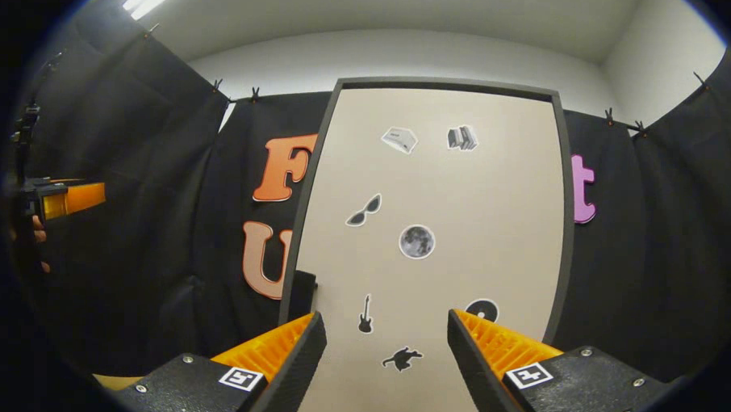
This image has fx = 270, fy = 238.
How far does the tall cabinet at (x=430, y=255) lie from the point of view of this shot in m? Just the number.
0.32

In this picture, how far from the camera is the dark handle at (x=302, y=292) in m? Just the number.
0.33

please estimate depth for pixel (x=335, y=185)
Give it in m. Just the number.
0.38

